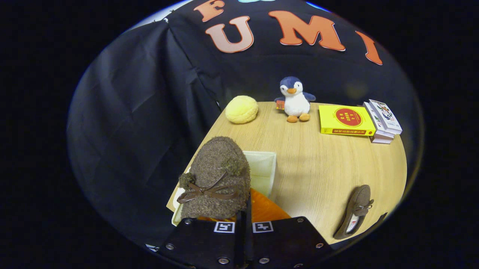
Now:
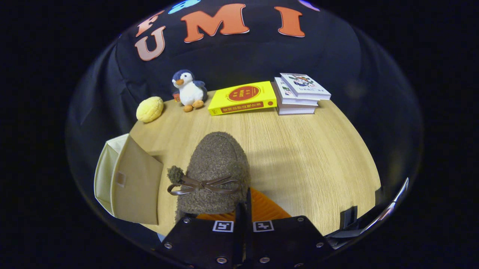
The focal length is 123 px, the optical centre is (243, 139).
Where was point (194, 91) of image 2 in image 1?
[303, 103]
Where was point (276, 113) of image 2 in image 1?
[369, 140]
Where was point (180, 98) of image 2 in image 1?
[284, 106]
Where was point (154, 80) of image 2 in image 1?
[232, 76]
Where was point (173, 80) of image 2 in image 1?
[285, 86]
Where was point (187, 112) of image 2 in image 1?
[290, 123]
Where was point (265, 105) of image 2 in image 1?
[366, 133]
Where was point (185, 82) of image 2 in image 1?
[297, 92]
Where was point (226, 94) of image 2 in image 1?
[333, 113]
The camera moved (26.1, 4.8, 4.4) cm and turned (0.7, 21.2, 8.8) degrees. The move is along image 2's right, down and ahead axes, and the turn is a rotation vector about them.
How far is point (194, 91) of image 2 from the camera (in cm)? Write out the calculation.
Same point in image 1: (303, 103)
Lens distortion: too large to triangulate
Estimated depth ≈ 47.4 cm
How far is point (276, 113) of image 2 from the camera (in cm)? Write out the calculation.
Same point in image 1: (369, 140)
Lens distortion: too large to triangulate
Estimated depth ≈ 43.0 cm
